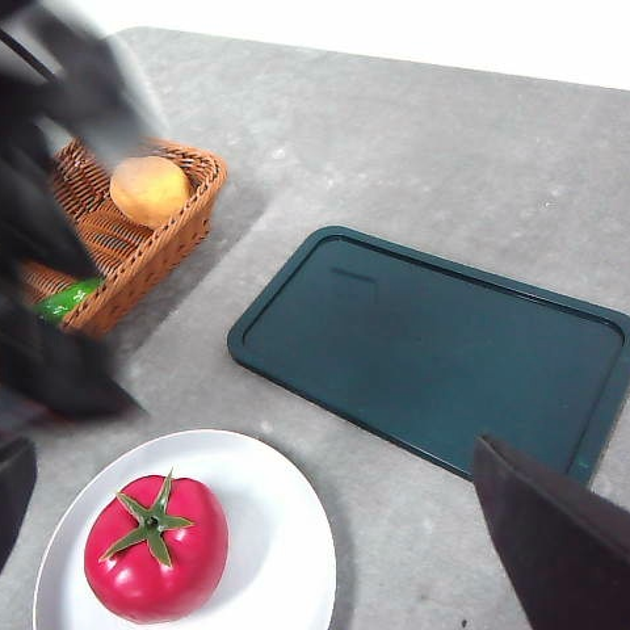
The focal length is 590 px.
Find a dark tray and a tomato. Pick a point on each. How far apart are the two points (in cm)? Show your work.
Dark tray: pixel (436, 353), depth ~ 42.9 cm
Tomato: pixel (156, 547), depth ~ 31.7 cm
Gap in the image plane ~ 20.8 cm
Depth gap = 42.9 - 31.7 = 11.2 cm
Distance = sqrt(gap in the image plane**2 + depth gap**2) = sqrt(20.8**2 + 11.2**2) = 23.6 cm
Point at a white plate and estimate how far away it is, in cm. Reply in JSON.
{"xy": [278, 578], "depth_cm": 35.4}
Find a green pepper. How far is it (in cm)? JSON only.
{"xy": [54, 307], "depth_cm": 48.8}
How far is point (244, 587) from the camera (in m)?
0.356
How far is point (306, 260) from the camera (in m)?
0.514
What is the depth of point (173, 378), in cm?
46.9
